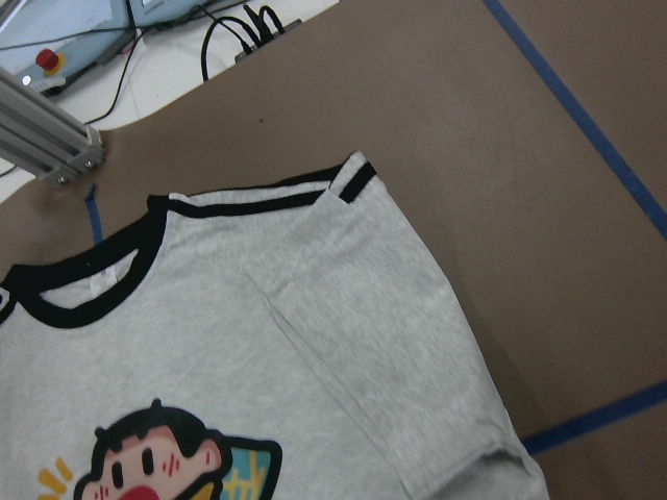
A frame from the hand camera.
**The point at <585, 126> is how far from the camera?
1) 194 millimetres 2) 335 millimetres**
2)

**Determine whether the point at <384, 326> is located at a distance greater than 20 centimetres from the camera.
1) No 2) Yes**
2)

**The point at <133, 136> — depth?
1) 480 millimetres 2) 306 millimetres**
1)

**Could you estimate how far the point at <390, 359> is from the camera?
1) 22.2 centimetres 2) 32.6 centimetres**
2)

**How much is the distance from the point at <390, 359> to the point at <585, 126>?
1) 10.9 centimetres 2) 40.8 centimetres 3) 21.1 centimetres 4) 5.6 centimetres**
3)

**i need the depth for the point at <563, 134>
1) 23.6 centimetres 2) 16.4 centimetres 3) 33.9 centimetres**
3)

